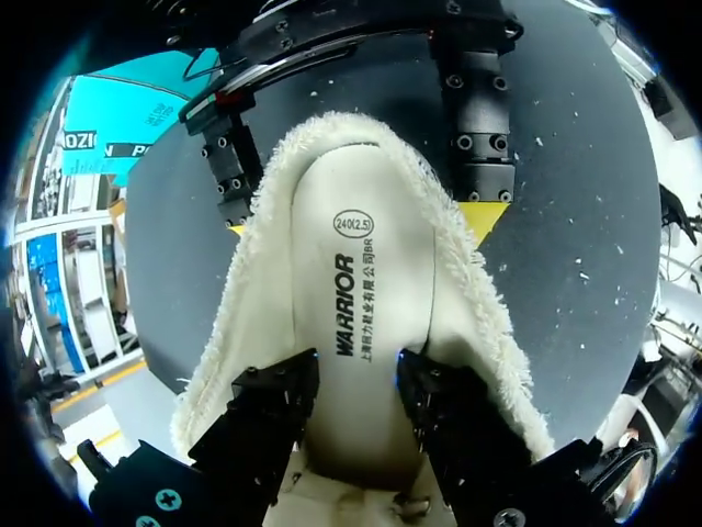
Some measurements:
The distance from the camera to the surface at (196,324) is 7.2 in.
The surface at (436,118) sits 3.7 in from the camera.
From where the picture was taken, the surface at (291,102) is about 4.6 in away.
